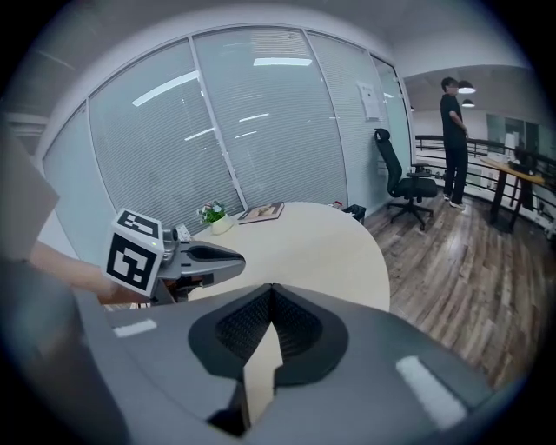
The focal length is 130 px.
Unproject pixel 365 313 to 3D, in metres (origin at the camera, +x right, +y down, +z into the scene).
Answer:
(0.050, 0.053, 0.057)

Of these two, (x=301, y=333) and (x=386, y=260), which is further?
(x=386, y=260)

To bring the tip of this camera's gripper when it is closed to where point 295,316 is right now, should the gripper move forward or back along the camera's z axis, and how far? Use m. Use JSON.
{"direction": "back", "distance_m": 0.034}

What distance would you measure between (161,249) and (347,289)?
1.009 feet

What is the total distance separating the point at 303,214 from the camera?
1.923 ft

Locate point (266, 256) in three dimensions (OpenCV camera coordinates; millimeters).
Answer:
(-34, 114, 405)

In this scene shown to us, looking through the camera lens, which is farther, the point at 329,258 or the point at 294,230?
the point at 294,230

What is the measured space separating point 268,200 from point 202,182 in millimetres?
530

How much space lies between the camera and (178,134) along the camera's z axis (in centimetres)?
71.1

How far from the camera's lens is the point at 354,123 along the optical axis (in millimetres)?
1088

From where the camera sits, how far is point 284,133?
934 mm

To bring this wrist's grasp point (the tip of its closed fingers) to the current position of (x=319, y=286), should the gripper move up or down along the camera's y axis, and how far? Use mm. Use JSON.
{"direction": "down", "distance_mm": 89}

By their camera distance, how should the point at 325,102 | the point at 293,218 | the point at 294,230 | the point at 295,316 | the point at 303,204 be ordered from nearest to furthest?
the point at 295,316 < the point at 294,230 < the point at 293,218 < the point at 303,204 < the point at 325,102

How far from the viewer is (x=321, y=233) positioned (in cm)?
42.3

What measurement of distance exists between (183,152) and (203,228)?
1.975ft

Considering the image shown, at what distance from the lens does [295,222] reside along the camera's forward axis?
54.3cm

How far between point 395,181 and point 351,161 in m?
0.61

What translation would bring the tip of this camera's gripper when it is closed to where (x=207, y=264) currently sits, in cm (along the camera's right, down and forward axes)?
(-8.7, 0.6, 5.3)

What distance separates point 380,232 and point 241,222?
1.48m

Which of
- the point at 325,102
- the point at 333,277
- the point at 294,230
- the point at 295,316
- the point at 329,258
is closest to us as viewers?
the point at 295,316

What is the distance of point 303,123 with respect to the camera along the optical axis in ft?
3.11

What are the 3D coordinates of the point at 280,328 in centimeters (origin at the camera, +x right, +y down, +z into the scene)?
(0.2, 8.5, 8.7)

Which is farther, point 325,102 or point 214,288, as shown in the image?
point 325,102

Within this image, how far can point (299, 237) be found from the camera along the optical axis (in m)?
0.44

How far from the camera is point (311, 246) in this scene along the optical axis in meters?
0.38

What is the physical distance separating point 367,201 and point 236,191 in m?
1.58

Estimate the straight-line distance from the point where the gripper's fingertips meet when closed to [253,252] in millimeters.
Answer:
353
